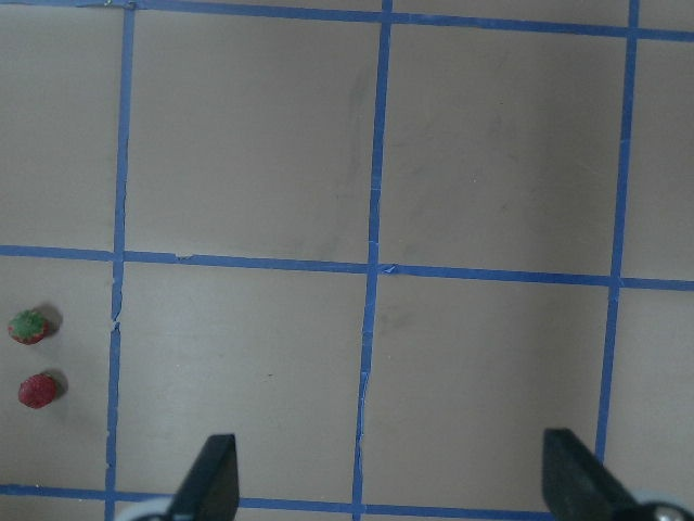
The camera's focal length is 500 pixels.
Please tell me the depth of the point at (178, 218) as seen from the camera.
Answer: 48.5 cm
The point at (137, 337) is how far from the point at (572, 456)?
Answer: 44.8 cm
Tell me how far into the scene the point at (426, 380) sits, measured from the camera.
Answer: 49.5 cm
whats closer to the camera the point at (572, 456) or the point at (43, 49)
Answer: The point at (572, 456)
